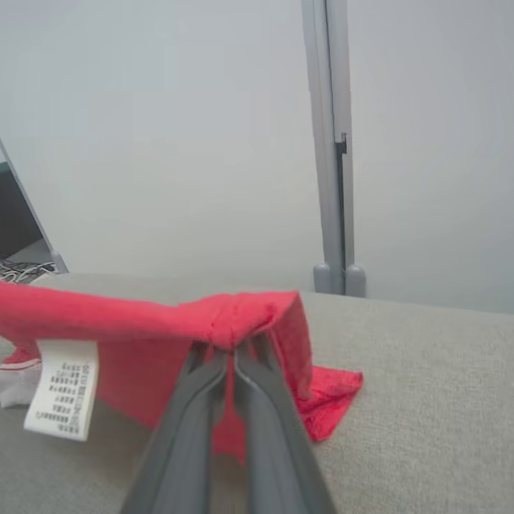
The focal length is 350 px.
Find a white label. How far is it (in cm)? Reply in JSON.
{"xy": [61, 409], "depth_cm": 11.3}
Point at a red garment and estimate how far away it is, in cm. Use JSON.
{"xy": [101, 316], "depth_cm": 10.7}
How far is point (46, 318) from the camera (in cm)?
11.4
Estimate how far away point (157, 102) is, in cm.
76.7
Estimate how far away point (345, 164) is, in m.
0.650
